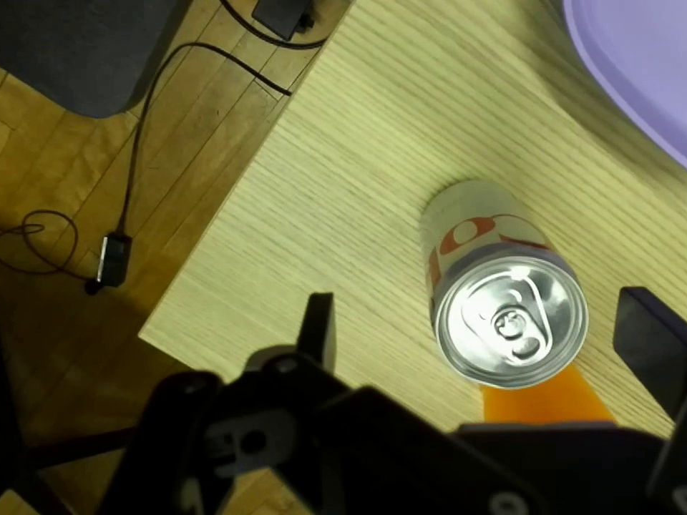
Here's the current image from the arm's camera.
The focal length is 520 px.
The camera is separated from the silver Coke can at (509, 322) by 19.0 cm.
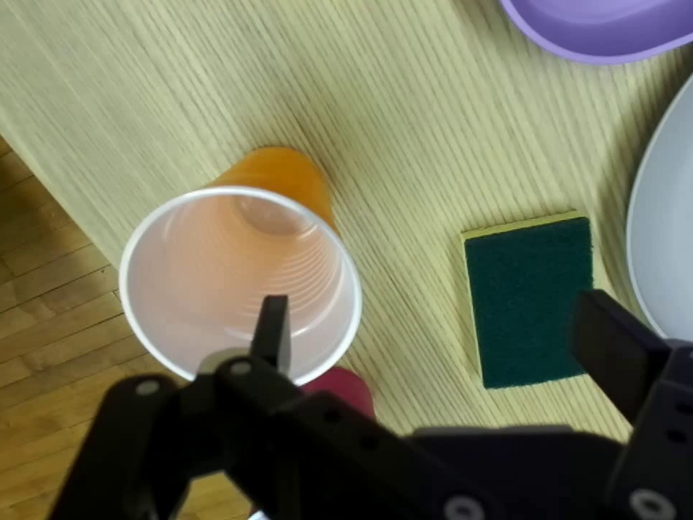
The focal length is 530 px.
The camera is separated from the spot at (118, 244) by 32.5 cm.
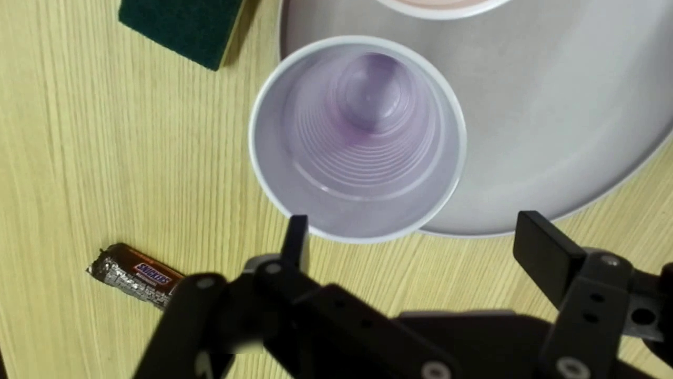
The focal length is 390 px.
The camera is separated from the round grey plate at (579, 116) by 26.3 cm.
